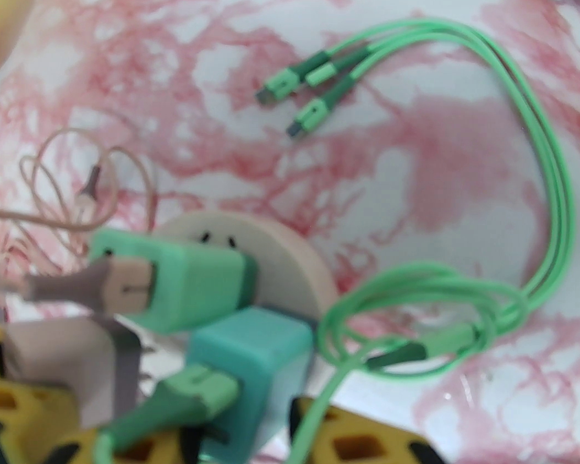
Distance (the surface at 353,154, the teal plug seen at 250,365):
9.8 centimeters
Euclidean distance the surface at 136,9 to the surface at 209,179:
14.6 centimeters
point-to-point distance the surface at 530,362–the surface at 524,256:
4.5 centimeters
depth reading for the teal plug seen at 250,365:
8.9 centimeters
